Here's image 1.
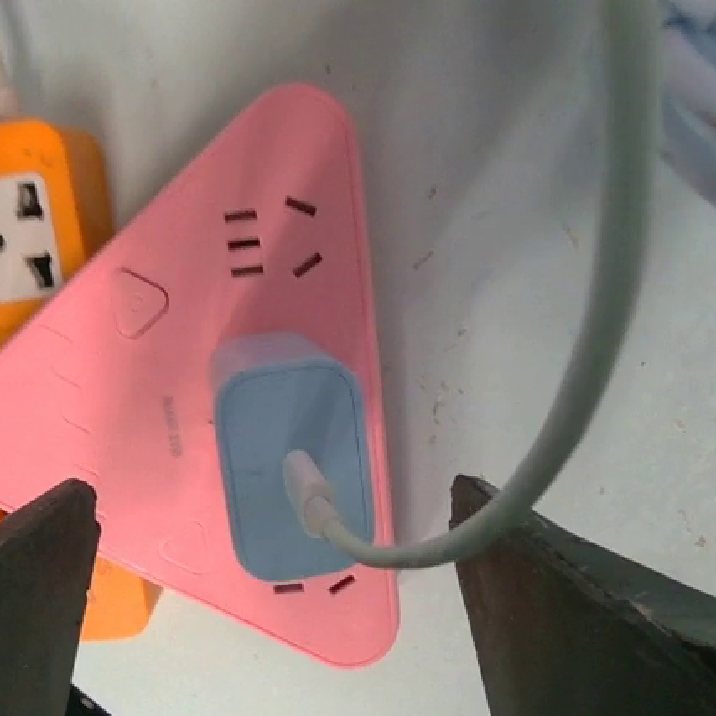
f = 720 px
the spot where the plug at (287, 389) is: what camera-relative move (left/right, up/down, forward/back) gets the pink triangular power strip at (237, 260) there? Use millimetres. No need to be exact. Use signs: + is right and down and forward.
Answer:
[+11, +31, -37]
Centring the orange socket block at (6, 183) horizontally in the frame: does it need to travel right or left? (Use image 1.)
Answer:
right
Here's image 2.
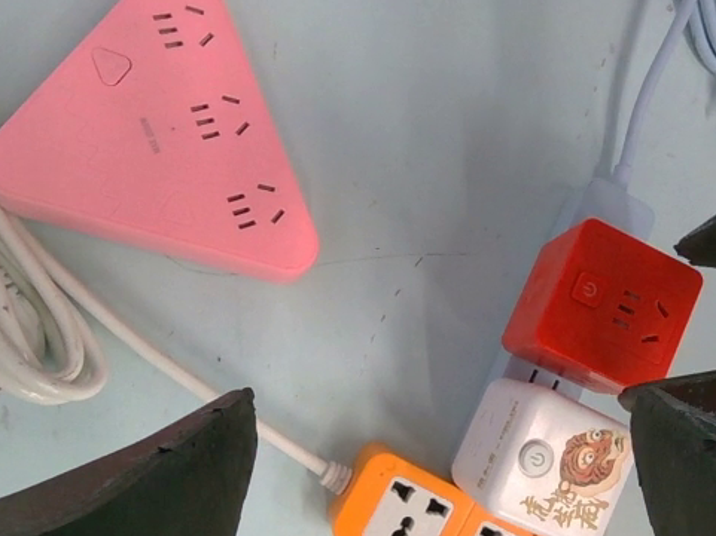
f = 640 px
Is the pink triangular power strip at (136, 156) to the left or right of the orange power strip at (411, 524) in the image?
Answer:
left
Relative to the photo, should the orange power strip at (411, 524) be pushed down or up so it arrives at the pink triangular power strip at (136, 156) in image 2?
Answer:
up
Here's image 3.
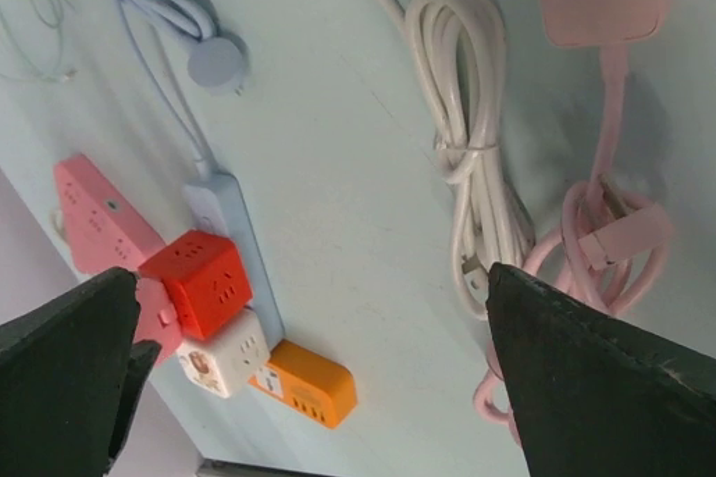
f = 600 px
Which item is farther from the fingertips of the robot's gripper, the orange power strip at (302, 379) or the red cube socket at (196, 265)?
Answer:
orange power strip
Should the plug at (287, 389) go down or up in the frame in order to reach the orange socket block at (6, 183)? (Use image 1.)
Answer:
up
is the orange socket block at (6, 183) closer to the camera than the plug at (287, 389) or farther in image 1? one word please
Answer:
farther
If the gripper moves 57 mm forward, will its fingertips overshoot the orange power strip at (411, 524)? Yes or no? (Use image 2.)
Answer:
yes
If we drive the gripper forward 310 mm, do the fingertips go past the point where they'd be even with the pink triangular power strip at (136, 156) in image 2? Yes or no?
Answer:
yes
